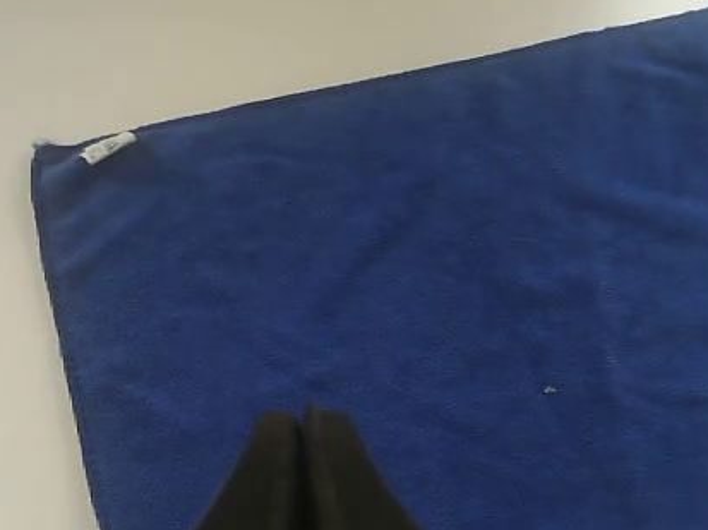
Estimate the camera's range to the spot at (x=12, y=201). Report lengths in cm.
~39.9 cm.
Now determine: the spot at (x=582, y=357) or the spot at (x=86, y=517), which is farther from the camera?
The spot at (x=582, y=357).
What's the range from the camera to the towel at (x=463, y=304) in cm?
~39.2 cm.
Tell me whether the spot at (x=74, y=463) is closer to the camera than the spot at (x=316, y=239). True or false?
True.
Estimate the distance from the camera to the spot at (x=54, y=88). Report lengths in cm.
~43.2 cm.
Distance, the spot at (x=54, y=88) to the towel at (x=463, y=304) in cm?
~23.8 cm.
Report the depth value at the spot at (x=294, y=275). Report lengths in cm.
~39.0 cm.
